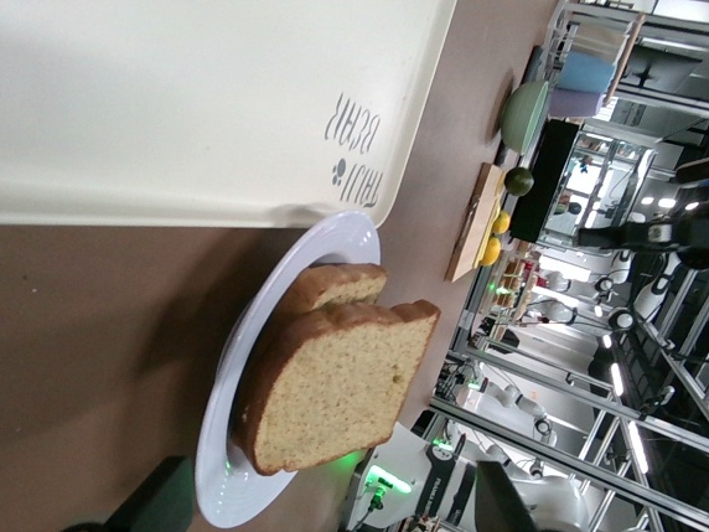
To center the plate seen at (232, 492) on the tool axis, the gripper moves 2.8 in to the left and 2.5 in down.
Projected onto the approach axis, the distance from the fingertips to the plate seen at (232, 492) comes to 4.8 in.
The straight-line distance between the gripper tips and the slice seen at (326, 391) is 5.0 in.
